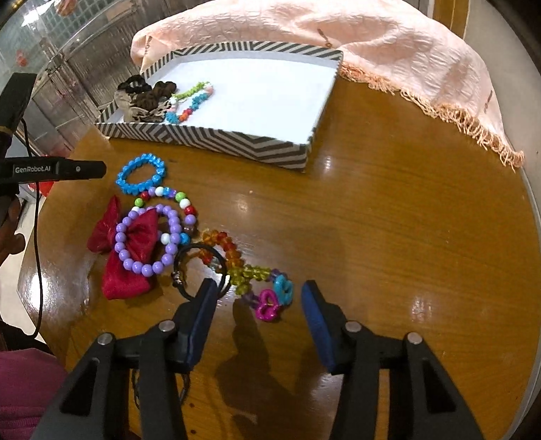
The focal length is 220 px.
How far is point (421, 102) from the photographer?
0.23 meters

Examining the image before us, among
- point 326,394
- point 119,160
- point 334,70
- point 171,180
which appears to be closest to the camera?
point 326,394

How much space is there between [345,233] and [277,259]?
2.24 inches

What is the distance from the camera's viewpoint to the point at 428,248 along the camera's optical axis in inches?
5.78

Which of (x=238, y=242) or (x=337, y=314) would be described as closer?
(x=337, y=314)

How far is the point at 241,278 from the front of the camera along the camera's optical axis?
5.57 inches

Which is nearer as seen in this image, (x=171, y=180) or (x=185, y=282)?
(x=185, y=282)

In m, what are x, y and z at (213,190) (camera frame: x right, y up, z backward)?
(-0.051, 0.026, -0.187)

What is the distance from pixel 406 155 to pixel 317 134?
0.10 meters

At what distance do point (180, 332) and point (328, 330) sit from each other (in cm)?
5.8

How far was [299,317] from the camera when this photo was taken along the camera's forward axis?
0.445 ft

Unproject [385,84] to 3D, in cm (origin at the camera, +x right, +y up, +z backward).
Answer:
(18.0, 20.9, -25.0)

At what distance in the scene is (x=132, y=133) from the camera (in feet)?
0.72

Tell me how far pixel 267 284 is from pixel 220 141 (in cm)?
13.0

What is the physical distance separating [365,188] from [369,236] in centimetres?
4.6

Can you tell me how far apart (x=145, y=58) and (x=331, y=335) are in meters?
0.50

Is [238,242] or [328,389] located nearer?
[328,389]

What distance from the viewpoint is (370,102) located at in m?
0.23

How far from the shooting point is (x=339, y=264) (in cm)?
15.0

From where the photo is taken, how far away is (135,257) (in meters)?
0.14

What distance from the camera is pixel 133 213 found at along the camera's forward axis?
164 mm

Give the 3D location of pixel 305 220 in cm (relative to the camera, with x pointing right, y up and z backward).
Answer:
(2.7, -0.1, -16.7)

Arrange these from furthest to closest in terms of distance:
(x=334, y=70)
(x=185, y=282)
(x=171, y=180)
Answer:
1. (x=334, y=70)
2. (x=171, y=180)
3. (x=185, y=282)
